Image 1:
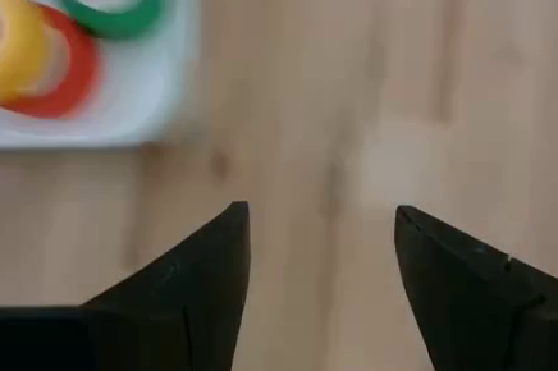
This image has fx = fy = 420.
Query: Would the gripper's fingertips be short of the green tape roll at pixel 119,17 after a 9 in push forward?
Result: no
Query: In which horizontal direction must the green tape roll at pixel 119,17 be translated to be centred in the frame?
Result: right
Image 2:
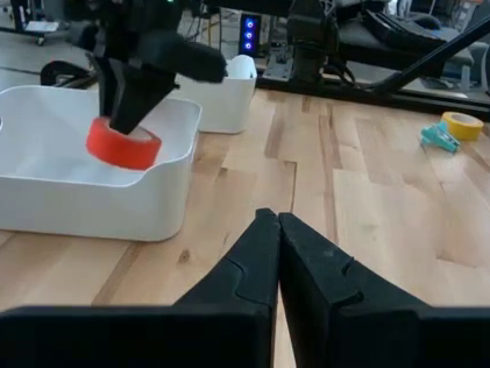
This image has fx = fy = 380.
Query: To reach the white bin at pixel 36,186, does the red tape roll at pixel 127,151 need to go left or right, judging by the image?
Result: left
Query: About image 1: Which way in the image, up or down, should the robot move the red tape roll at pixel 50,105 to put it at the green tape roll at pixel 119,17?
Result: up
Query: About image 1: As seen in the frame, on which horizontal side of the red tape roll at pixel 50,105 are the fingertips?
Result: right
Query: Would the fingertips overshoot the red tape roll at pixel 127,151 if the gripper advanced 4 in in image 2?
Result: no
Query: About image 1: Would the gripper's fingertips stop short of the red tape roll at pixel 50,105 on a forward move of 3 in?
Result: yes
